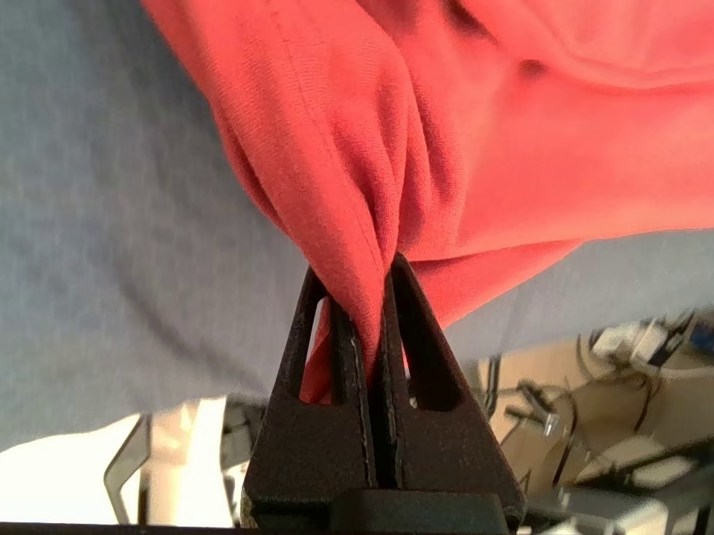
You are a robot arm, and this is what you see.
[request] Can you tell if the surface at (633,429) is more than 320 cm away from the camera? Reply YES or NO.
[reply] NO.
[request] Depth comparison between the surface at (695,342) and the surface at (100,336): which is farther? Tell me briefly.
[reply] The surface at (695,342) is further.
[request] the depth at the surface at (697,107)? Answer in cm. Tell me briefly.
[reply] Roughly 20.8 cm.
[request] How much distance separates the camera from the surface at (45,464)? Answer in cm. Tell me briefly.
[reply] 51.6 cm or so.
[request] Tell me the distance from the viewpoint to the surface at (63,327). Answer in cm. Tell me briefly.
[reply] I'd say 14.3 cm.
